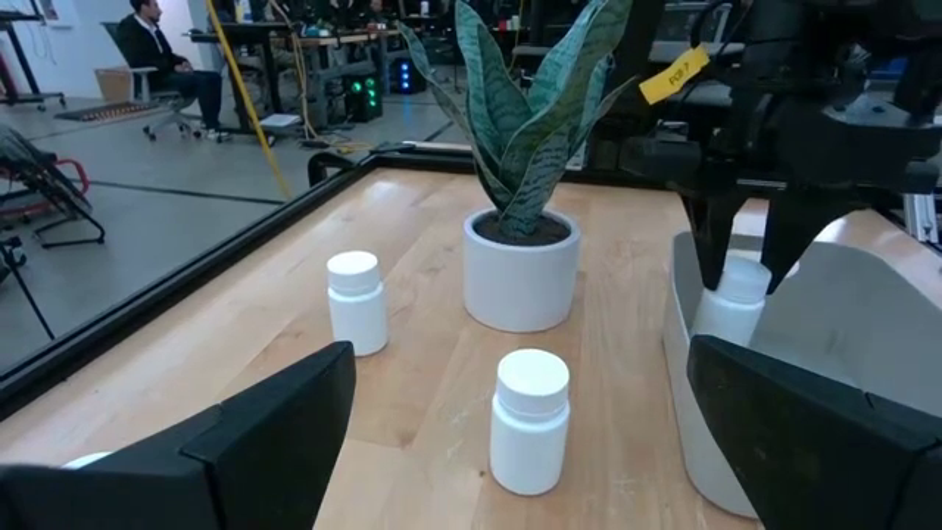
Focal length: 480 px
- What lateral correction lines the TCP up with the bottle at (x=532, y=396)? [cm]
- 1.7 cm right, more or less.
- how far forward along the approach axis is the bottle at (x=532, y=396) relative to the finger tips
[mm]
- About 96 mm, forward only.
